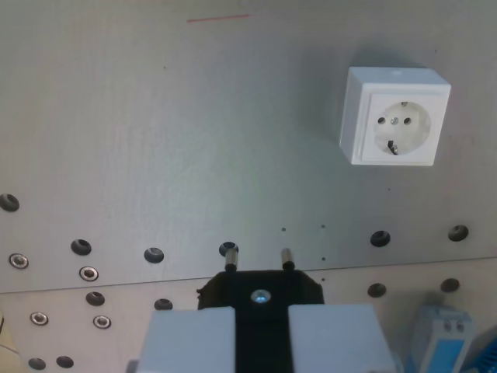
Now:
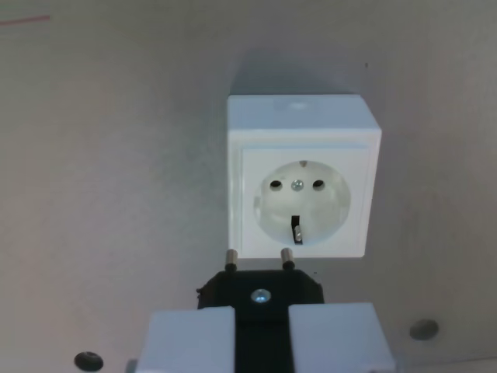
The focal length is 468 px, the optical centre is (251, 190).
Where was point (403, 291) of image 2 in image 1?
[446, 205]
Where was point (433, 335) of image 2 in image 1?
[464, 238]
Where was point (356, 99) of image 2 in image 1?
[429, 70]
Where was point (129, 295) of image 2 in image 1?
[264, 201]
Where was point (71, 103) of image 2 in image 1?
[252, 69]
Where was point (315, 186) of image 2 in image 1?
[405, 121]
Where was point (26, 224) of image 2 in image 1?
[208, 148]
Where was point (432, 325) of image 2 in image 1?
[464, 231]
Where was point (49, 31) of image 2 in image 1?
[247, 24]
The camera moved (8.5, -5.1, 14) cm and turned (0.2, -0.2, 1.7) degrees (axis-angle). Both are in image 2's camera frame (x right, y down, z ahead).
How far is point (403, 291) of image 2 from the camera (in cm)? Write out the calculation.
Match in image 1: (446, 205)
Lens distortion: small
With the camera's turn undone = (446, 205) rotated by (-0.2, 0.2, -1.7) degrees = (448, 201)
Parallax in y = 201 − 291 = -90 px
Pixels from centre = 201 − 190 = 11 px
Depth = (focal length × move down − pixels from centre × move ahead) / parallax = (468 × (-5.1) − 11 × 14) / (-90) = (-2386.8 − 154) / (-90) = -2540.8 / (-90) = 28.2 cm
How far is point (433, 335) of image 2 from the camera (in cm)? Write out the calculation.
Match in image 1: (464, 238)
Lens distortion: small
With the camera's turn undone = (464, 238) rotated by (-0.2, 0.2, -1.7) degrees = (467, 233)
Parallax in y = 233 − 335 = -102 px
Pixels from centre = 233 − 190 = 43 px
Depth = (focal length × move down − pixels from centre × move ahead) / parallax = (468 × (-5.1) − 43 × 14) / (-102) = (-2386.8 − 602) / (-102) = -2988.8 / (-102) = 29.3 cm
